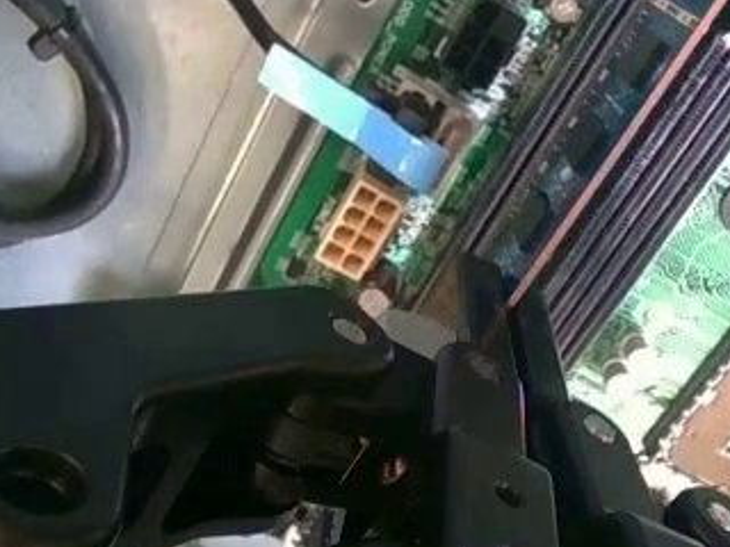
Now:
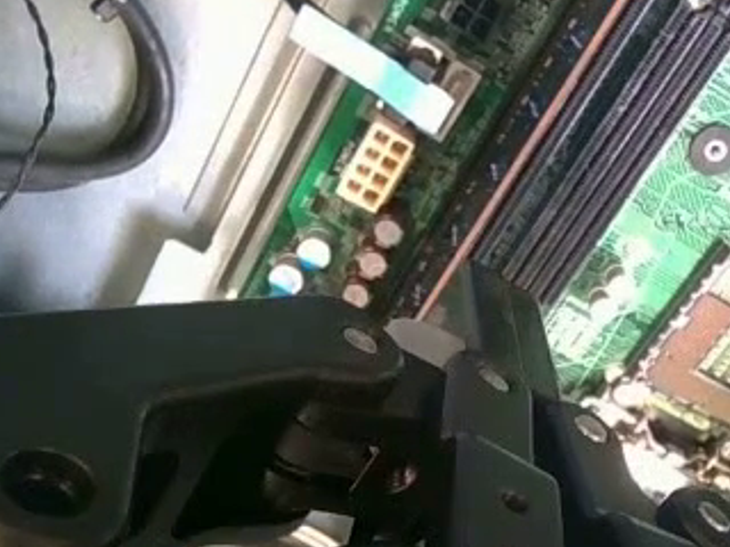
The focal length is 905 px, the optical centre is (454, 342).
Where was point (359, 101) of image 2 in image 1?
[339, 153]
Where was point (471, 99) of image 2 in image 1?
[470, 149]
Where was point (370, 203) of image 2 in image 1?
[353, 270]
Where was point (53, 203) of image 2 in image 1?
out of view
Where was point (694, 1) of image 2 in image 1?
out of view
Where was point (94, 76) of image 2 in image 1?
[38, 119]
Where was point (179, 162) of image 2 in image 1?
[138, 215]
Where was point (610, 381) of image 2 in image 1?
hidden
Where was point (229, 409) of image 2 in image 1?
on the gripper
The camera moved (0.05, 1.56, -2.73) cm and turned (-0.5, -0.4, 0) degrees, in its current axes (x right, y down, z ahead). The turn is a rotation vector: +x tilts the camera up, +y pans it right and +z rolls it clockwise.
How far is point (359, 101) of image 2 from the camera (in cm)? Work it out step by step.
Match in image 1: (339, 153)
Lens distortion: small
Corrected for the turn = (339, 153) rotated by (0.5, 0.4, 0) degrees = (345, 145)
Parallax in y = 145 − 101 = 44 px
Pixels from centre = 145 − 342 = -197 px
Depth = (focal length × move down − pixels from centre × move ahead) ÷ parallax = (905 × 1.56 − (-197) × (-2.73)) ÷ 44 = (1411.8 − 537.81) ÷ 44 = 873.99 ÷ 44 = 19.9 cm
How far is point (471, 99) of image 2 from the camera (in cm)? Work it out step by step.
Match in image 1: (470, 149)
Lens distortion: small
Corrected for the turn = (470, 149) rotated by (0.5, 0.4, 0) degrees = (476, 141)
Parallax in y = 141 − 99 = 42 px
Pixels from centre = 141 − 342 = -201 px
Depth = (focal length × move down − pixels from centre × move ahead) ÷ parallax = (905 × 1.56 − (-201) × (-2.73)) ÷ 42 = (1411.8 − 548.73) ÷ 42 = 863.07 ÷ 42 = 20.5 cm
